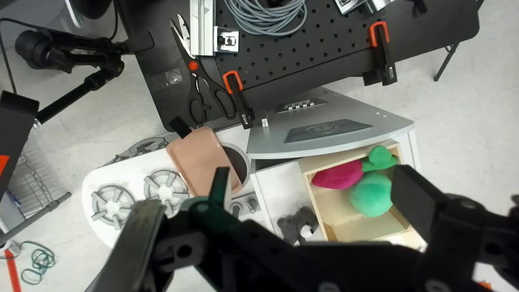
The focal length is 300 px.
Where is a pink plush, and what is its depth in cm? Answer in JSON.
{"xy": [337, 177], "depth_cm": 41.5}
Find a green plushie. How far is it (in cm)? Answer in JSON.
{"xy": [370, 195], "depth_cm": 41.2}
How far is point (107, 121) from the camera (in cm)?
135.2
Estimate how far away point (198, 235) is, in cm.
10.8
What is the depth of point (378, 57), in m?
0.52
